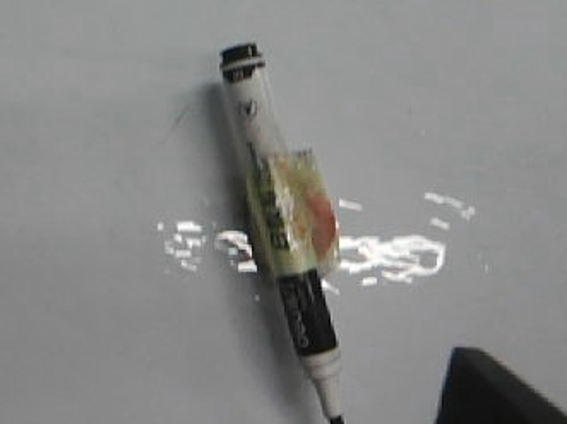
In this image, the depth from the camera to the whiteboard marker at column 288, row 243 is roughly 27.9 cm.
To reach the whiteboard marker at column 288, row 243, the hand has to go right.
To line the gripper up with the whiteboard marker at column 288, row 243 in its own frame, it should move 3.4 cm to the right and 5.1 cm down.
